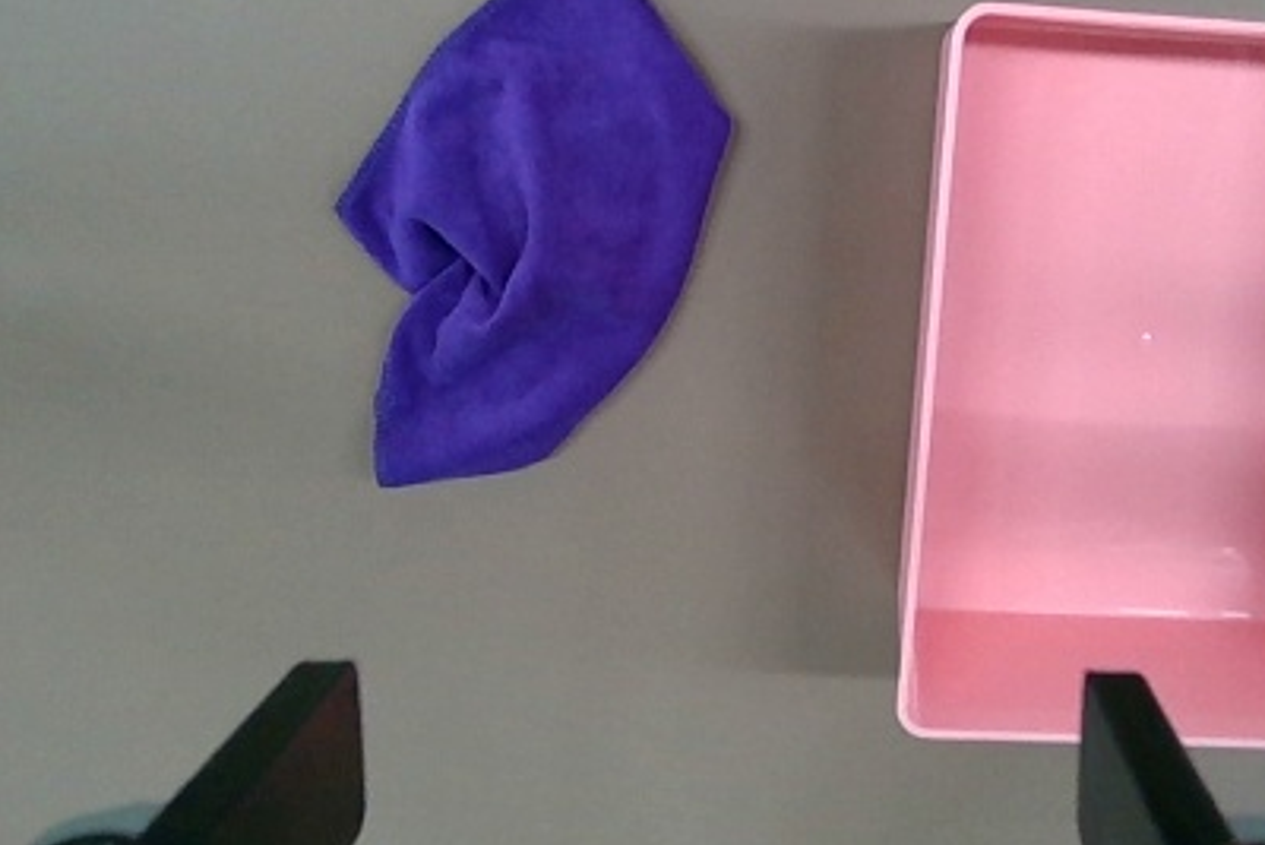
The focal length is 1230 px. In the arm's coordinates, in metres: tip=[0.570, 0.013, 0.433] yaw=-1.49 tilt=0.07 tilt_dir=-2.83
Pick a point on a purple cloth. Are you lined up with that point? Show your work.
Purple cloth: pixel (536, 181)
Where the gripper would land: (769, 211)
Offset right in the picture ~ -0.107 m
Offset up in the picture ~ 0.019 m
Picture right, in the arm's axes = (cos(yaw), sin(yaw)) = (cos(-1.49), sin(-1.49)) = (0.081, -0.997)
Picture up, in the arm's axes = (-sin(yaw), cos(yaw)) = (0.997, 0.081)
Move = offset right * picture right + offset up * picture up = -0.107 * (0.081, -0.997) + 0.019 * (0.997, 0.081) = (0.010, 0.108) m
New position = tip + move = (0.570, 0.013) + (0.010, 0.108) = (0.580, 0.121) m
Length of the move = sqrt(0.010**2 + 0.108**2) = 0.108 m
Lined up (within 0.02 m)? 0.108 >= 0.02, so no
